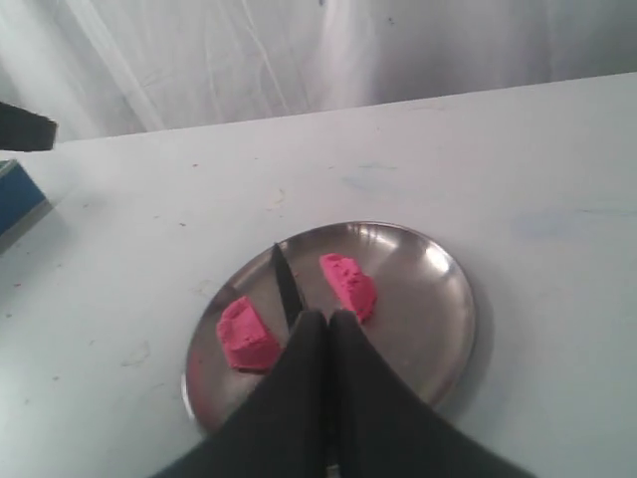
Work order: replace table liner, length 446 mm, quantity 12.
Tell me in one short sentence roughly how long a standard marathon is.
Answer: A standard marathon is about 42.2 kilometres long.
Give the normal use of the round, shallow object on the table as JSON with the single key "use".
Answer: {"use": "holding or serving food"}
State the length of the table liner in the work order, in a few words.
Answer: 446 mm
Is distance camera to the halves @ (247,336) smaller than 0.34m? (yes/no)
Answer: No.
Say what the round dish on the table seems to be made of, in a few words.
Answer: Metal, probably steel
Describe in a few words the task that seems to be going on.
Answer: Cutting or separating pink pieces
